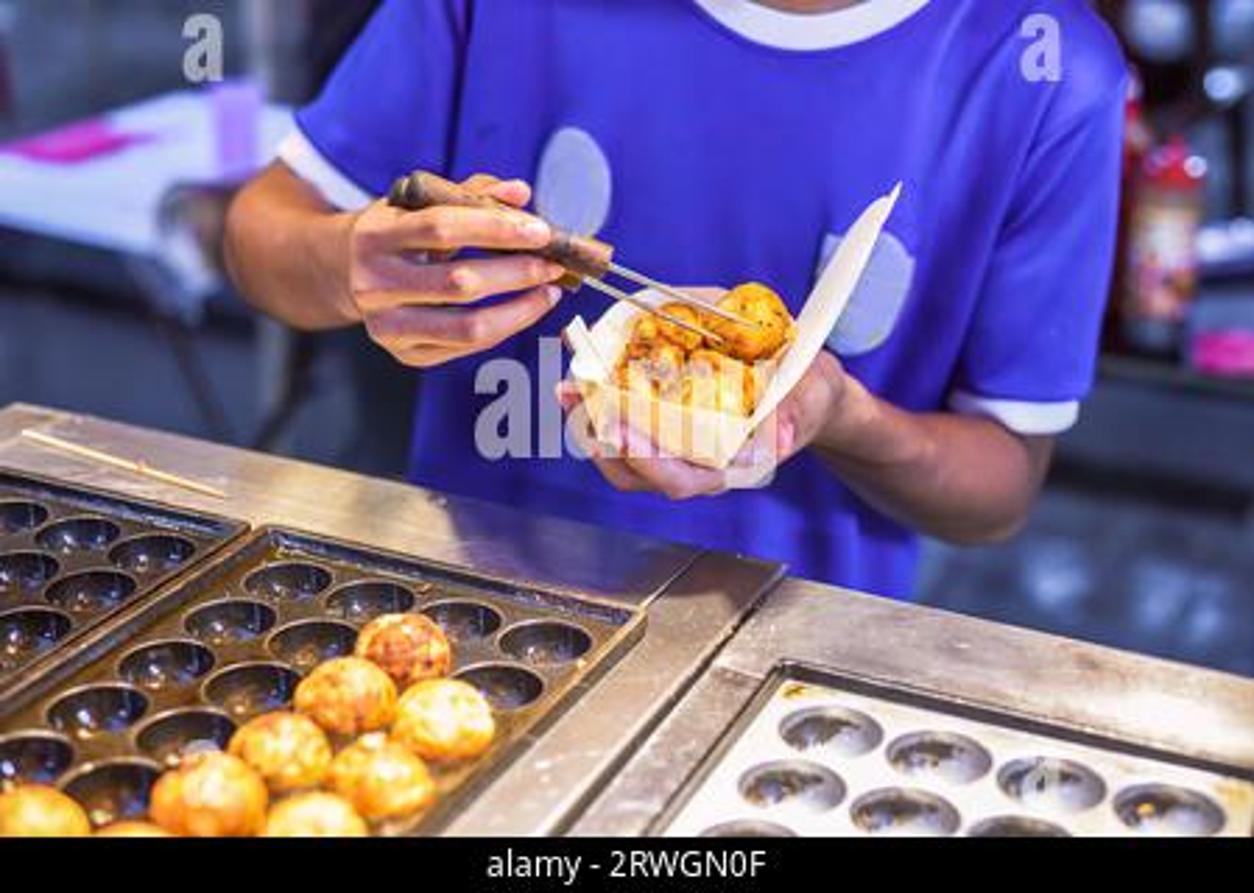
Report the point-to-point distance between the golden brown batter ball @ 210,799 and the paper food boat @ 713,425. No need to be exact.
~28 centimeters
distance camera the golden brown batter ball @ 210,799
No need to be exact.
~103 centimeters
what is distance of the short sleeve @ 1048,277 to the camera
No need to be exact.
~139 centimeters
